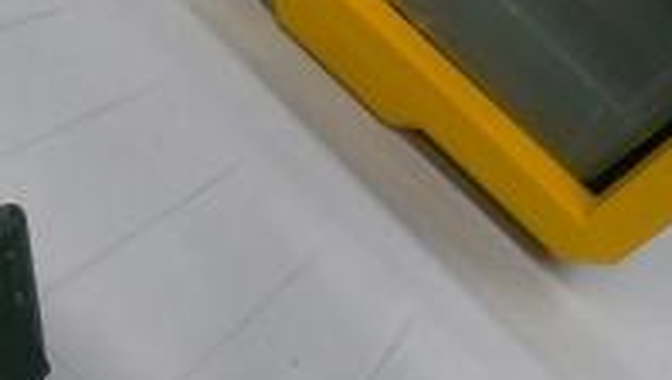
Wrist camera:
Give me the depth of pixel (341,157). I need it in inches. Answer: 8 inches or so.
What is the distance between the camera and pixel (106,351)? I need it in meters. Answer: About 0.14 meters.
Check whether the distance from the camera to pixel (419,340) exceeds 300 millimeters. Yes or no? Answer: No
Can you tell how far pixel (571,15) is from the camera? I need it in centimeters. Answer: 21 centimeters.
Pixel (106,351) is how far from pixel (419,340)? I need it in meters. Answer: Approximately 0.08 meters.
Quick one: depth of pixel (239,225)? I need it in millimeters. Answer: I'd estimate 177 millimeters.
